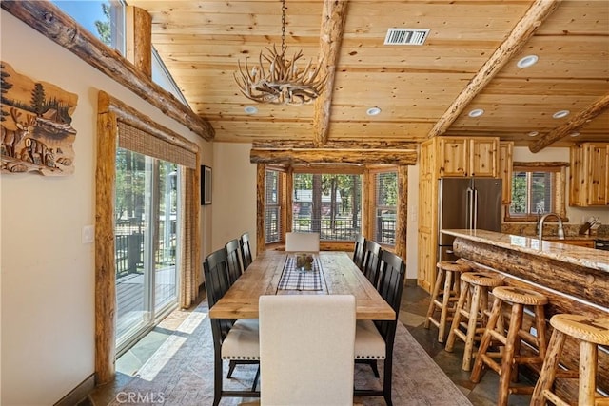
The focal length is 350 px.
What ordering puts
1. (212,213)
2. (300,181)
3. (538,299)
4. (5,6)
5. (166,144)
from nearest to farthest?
(5,6), (538,299), (166,144), (212,213), (300,181)

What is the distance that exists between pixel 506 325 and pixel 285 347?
7.98 feet

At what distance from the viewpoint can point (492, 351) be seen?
3256 mm

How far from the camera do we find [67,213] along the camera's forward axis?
7.15 feet

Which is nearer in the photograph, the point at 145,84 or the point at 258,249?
the point at 145,84

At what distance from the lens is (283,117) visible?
4969 mm

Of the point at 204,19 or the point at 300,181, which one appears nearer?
the point at 204,19

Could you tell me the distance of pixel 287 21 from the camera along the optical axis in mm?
3176

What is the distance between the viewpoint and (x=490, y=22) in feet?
10.4

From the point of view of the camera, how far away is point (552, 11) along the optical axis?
9.71 feet

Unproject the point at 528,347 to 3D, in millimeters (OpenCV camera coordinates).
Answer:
(1824, 1177, 2848)

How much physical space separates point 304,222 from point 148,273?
12.2 ft

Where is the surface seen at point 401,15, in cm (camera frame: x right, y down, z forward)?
(85, -166, 309)

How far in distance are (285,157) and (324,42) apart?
255cm

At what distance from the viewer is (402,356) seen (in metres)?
3.09

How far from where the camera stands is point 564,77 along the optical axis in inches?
157

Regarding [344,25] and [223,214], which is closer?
[344,25]

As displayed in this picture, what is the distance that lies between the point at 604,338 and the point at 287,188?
5485 millimetres

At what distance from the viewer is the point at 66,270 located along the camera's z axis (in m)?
2.18

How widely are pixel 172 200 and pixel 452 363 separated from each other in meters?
3.42

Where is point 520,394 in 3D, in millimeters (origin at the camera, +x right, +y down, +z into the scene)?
(1451, 1288, 2355)

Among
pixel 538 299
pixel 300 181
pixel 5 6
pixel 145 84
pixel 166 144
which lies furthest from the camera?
pixel 300 181

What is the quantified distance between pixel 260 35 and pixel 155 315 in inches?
121
